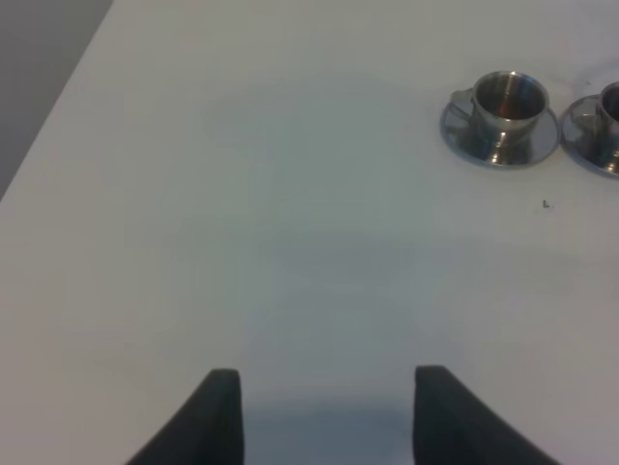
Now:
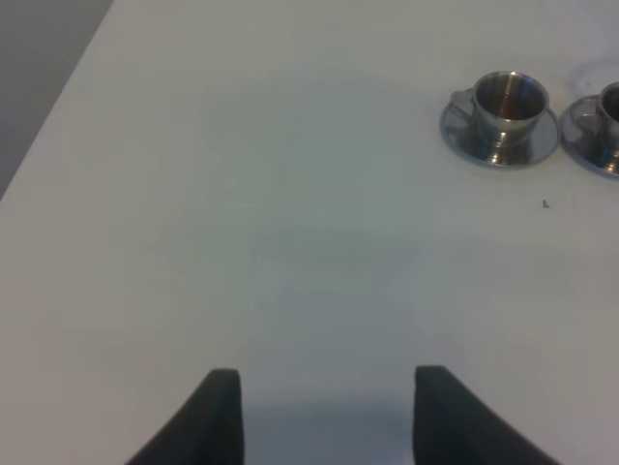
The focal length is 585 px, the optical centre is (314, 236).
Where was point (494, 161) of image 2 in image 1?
[494, 161]
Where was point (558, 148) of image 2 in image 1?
[558, 148]
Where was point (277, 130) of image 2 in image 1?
[276, 130]
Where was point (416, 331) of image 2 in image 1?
[416, 332]
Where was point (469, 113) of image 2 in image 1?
[469, 113]
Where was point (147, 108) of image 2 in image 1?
[147, 108]
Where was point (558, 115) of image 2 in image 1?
[558, 115]
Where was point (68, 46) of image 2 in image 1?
[68, 47]
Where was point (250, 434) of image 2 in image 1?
[250, 435]
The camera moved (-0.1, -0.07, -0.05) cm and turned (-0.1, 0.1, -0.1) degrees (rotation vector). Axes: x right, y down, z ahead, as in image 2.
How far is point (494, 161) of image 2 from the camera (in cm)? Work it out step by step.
In image 1: (494, 161)
Lens distortion: small
Without the rotation = (494, 161) rotated by (0.1, -0.1, 0.1) degrees = (493, 160)
Parallax in x = 493 - 494 = -1 px, too small to triangulate
Depth by eye: about 37.7 cm
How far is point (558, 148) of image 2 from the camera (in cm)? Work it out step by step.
In image 1: (558, 148)
Lens distortion: small
Without the rotation = (558, 148) rotated by (0.1, -0.1, 0.1) degrees = (557, 147)
Parallax in x = 557 - 558 = -1 px, too small to triangulate
Depth by eye: about 38.9 cm
